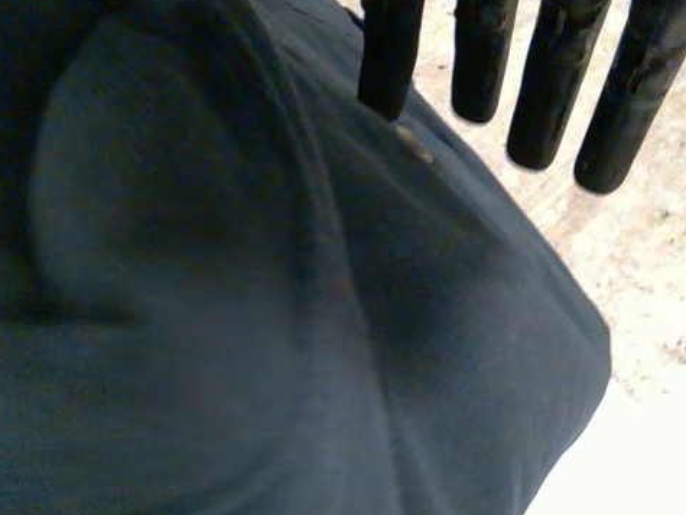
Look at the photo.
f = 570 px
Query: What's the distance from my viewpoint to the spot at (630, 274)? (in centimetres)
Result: 56.8 cm
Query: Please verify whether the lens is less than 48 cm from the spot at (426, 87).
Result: no
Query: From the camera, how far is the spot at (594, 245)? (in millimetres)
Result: 589 mm
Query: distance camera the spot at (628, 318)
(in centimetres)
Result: 56.6 cm
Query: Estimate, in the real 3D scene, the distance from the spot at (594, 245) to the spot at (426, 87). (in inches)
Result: 11.0 in
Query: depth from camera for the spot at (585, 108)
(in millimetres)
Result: 605 mm
